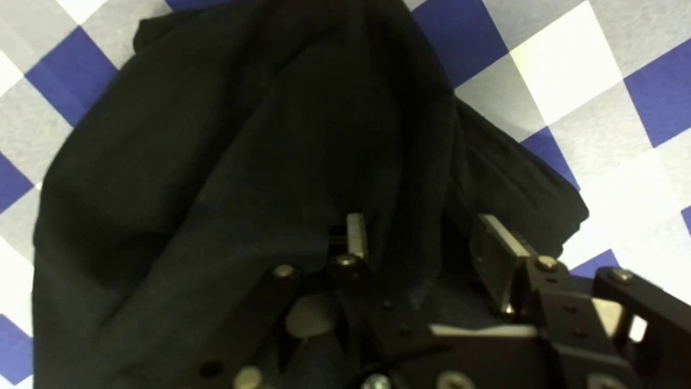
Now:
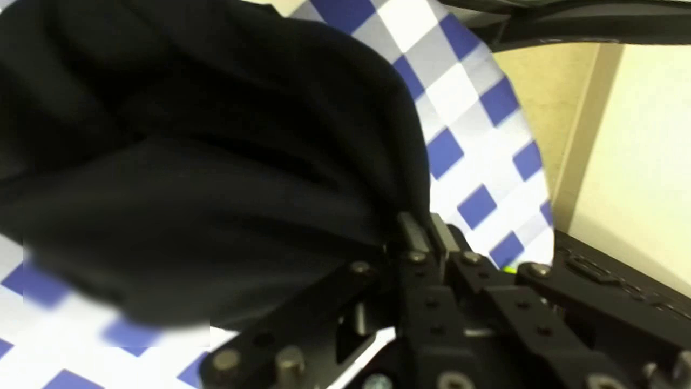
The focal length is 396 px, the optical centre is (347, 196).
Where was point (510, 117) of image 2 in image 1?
out of view
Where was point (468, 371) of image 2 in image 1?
on the gripper
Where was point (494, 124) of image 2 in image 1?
out of view
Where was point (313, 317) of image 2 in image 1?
on the gripper
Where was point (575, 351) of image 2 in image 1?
on the gripper
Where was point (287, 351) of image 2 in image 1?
on the gripper
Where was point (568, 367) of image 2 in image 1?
on the gripper
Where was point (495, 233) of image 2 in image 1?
out of view
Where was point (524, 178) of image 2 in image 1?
out of view
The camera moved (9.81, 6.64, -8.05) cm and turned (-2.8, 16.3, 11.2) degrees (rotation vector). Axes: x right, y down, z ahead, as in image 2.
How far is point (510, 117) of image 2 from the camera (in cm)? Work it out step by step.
Match in image 1: out of view, so can't triangulate
Depth by eye ≈ 39.9 cm
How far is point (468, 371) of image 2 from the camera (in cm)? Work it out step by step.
Match in image 1: it moves with the camera, so can't triangulate
Depth by eye ≈ 7.4 cm
